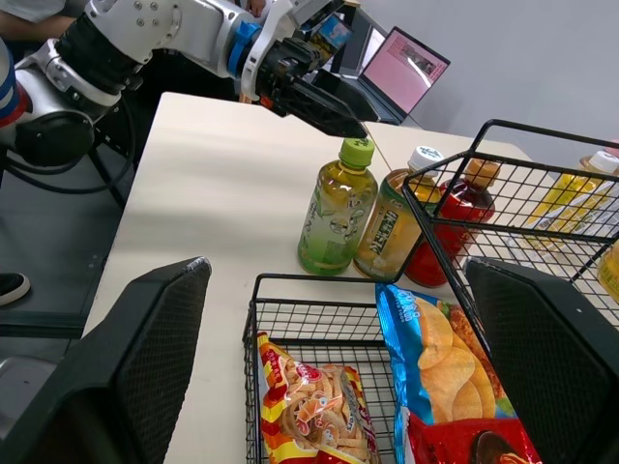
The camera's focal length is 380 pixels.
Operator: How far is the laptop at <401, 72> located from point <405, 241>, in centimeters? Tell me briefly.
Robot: Just about 97.5cm.
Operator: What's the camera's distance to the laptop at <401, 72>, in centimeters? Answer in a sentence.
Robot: The depth is 118.3cm.
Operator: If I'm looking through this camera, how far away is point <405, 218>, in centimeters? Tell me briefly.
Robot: Close to 36.4cm.
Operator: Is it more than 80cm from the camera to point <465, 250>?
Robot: No.
